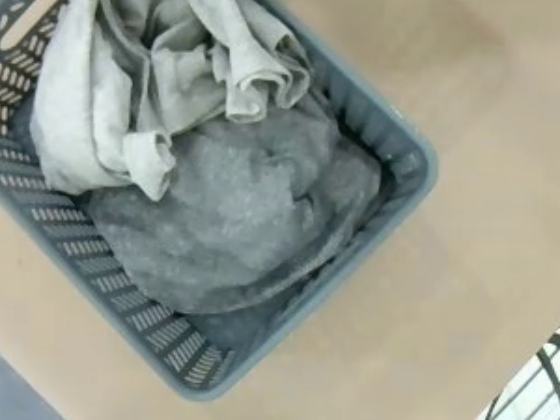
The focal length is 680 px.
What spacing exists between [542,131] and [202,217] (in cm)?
28.7

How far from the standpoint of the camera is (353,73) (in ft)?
1.356

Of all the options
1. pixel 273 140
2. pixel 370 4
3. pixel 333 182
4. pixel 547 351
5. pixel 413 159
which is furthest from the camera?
pixel 547 351

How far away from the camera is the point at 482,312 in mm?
527

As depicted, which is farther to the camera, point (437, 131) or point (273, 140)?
point (437, 131)

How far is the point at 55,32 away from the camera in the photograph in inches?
20.20

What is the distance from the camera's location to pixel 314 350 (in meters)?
0.534

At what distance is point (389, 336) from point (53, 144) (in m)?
0.297

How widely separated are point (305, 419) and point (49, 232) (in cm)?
25.3

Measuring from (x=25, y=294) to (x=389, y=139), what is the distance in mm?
329

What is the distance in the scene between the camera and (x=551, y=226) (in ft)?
1.726

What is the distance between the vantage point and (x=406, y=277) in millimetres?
532

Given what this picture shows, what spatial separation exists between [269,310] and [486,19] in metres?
0.300

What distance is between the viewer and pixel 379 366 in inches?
20.89

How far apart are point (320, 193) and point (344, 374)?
5.89 inches

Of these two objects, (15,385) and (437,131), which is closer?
(437,131)

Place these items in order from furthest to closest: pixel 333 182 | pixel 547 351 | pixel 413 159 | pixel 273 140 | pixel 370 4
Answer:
pixel 547 351, pixel 370 4, pixel 333 182, pixel 273 140, pixel 413 159

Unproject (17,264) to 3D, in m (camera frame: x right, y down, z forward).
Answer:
(-0.225, 0.044, 0.550)

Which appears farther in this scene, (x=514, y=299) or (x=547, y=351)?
(x=547, y=351)

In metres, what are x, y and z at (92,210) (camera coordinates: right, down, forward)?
(-0.143, -0.001, 0.504)

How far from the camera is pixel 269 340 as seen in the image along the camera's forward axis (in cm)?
41.1

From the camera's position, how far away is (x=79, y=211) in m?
0.532

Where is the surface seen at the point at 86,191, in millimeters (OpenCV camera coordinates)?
(-156, -17, 534)
